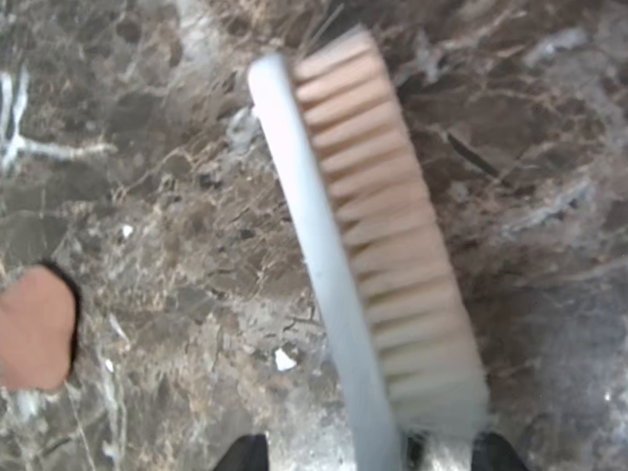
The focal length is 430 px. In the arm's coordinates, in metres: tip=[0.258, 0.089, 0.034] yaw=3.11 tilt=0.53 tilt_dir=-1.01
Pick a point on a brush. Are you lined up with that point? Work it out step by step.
Brush: pixel (376, 324)
Where the gripper would land: (386, 414)
Gap right in the image: about -0.003 m
Gap up in the image: about 0.022 m
Image right, in the arm's axes = (cos(yaw), sin(yaw)) = (cos(3.11), sin(3.11)) = (-1.000, 0.032)
Image up, in the arm's axes = (-sin(yaw), cos(yaw)) = (-0.032, -1.000)
Move = gap right * image right + gap up * image up = -0.003 * (-1.000, 0.032) + 0.022 * (-0.032, -1.000) = (0.002, -0.022) m
Target = tip + move = (0.258, 0.089) + (0.002, -0.022) = (0.260, 0.067) m
Distance to move = sqrt(0.002^2 + (-0.022)^2) = 0.022 m
Lined up (within 0.02 m)? 0.022 >= 0.02, so no
